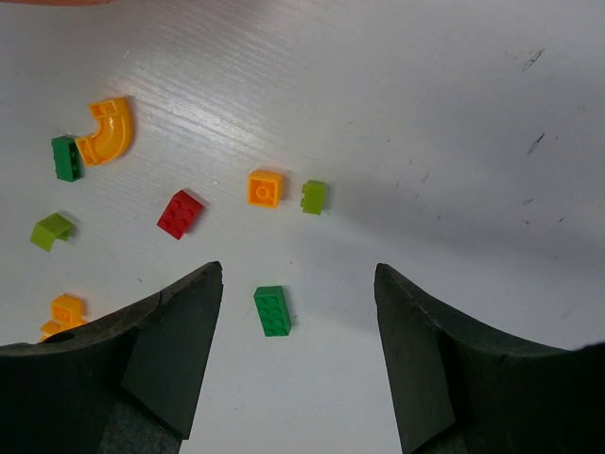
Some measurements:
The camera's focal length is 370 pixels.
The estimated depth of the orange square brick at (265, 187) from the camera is 19.1 cm.
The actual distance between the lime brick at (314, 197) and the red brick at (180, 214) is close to 7.8 cm.
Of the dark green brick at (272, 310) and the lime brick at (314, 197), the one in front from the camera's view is the lime brick.
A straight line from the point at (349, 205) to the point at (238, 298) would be 9.7 cm long.
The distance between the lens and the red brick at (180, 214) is 20.9 cm.
